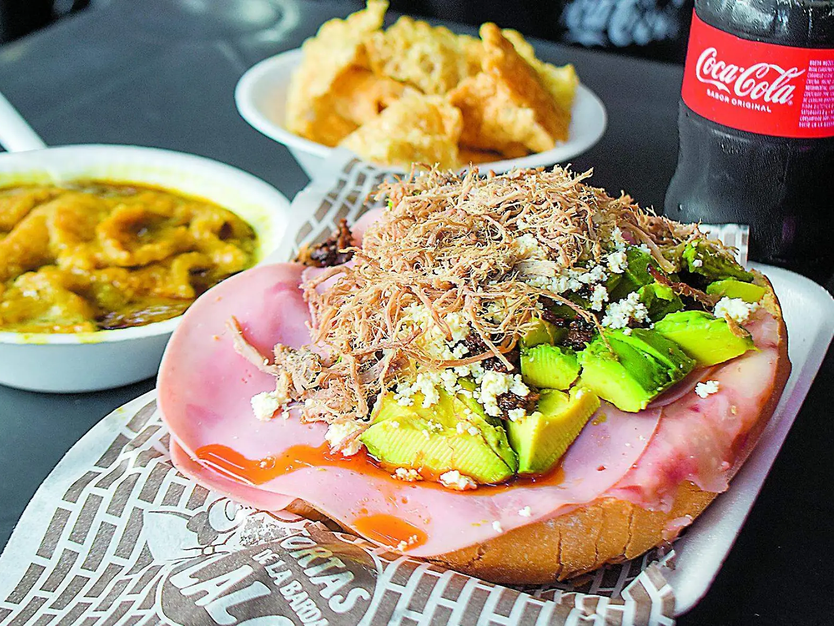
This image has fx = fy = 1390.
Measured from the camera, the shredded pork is 35.6 cm away.
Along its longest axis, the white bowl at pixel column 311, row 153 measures 15.1 cm.
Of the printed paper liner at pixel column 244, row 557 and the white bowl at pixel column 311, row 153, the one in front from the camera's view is the printed paper liner.
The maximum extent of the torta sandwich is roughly 16.0 cm.
